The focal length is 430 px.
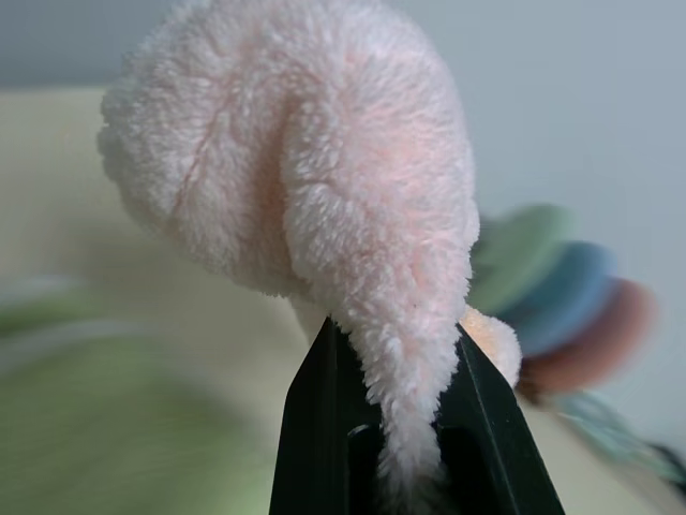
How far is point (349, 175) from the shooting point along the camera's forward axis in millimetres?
64

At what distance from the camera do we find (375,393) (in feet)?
0.200

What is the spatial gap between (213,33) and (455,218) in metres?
0.051

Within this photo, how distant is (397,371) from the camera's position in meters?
0.061

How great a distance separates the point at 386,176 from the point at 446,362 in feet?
0.097

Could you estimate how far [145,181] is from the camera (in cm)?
7.5

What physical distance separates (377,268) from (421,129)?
25 mm

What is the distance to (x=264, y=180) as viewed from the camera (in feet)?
0.243

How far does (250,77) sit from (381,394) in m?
0.054

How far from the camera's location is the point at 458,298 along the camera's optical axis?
0.067 m

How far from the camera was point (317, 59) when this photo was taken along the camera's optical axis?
66 millimetres

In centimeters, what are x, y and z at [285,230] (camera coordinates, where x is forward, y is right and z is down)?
(7.6, -1.0, -0.5)

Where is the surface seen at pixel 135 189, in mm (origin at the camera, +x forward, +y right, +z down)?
(76, -38, -13)

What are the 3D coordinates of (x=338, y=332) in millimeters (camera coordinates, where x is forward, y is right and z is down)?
(66, -1, 11)

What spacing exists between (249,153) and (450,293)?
0.135 feet

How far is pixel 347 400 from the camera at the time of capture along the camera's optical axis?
60mm

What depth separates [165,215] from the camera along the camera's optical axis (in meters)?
0.076
